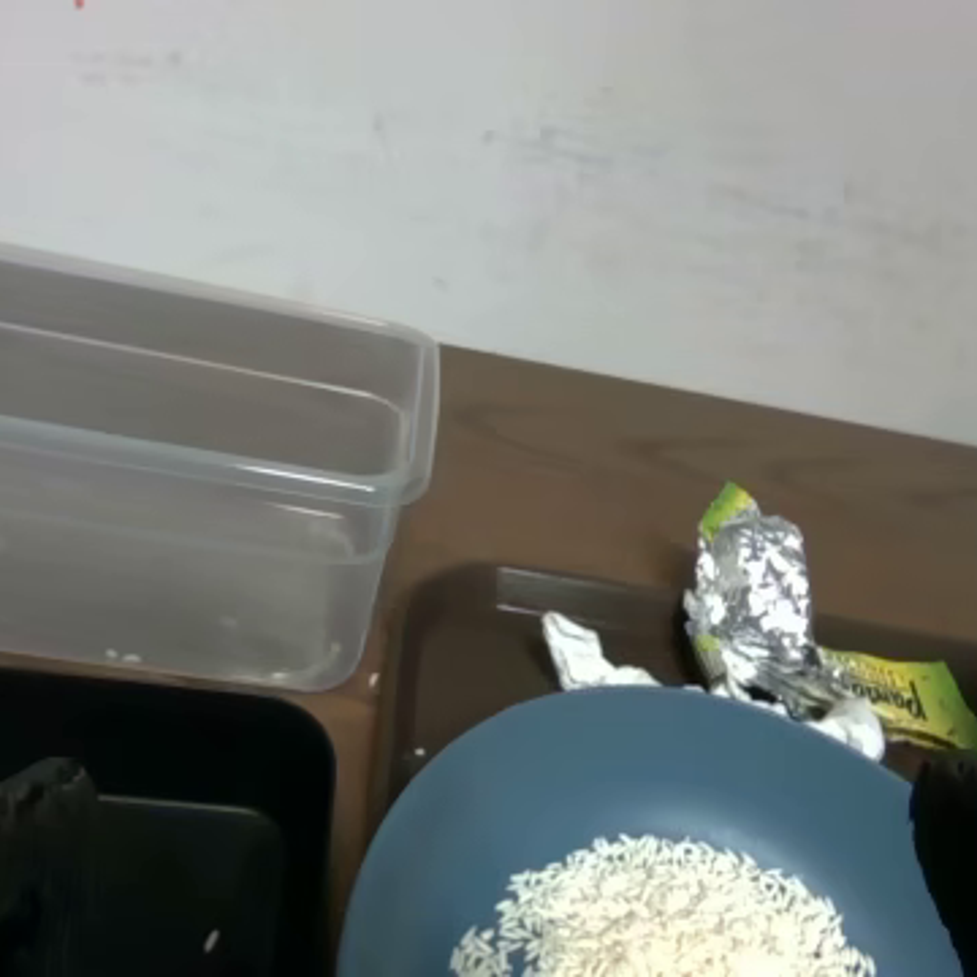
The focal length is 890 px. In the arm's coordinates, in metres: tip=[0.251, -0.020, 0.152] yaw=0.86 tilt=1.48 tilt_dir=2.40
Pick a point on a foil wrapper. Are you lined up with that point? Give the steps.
Foil wrapper: at (747, 606)
Spot straight below the gripper: below the image
Offset right in the image ~ 0.136 m
Offset up in the image ~ 0.222 m
Image right, in the arm's axes = (cos(yaw), sin(yaw)) = (cos(0.86), sin(0.86)) = (0.652, 0.758)
Image up, in the arm's axes = (-sin(yaw), cos(yaw)) = (-0.758, 0.652)
Move = offset right * image right + offset up * image up = 0.136 * (0.652, 0.758) + 0.222 * (-0.758, 0.652) = (-0.080, 0.248) m
New position = tip + move = (0.251, -0.020) + (-0.080, 0.248) = (0.171, 0.228) m
Length of the move = sqrt((-0.080)**2 + 0.248**2) = 0.261 m
Lined up (within 0.02 m)? 0.261 >= 0.02, so no
